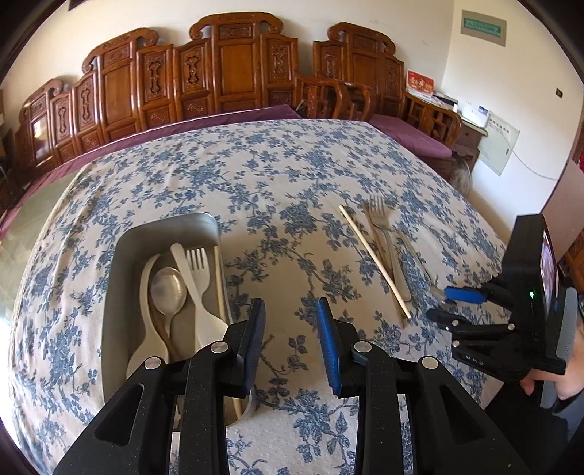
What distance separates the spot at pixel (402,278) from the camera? around 25.3 cm
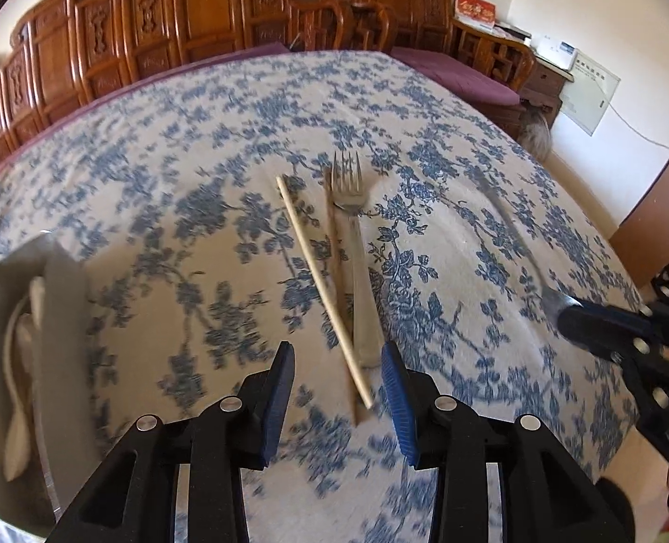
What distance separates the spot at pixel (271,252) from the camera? around 19.9 cm
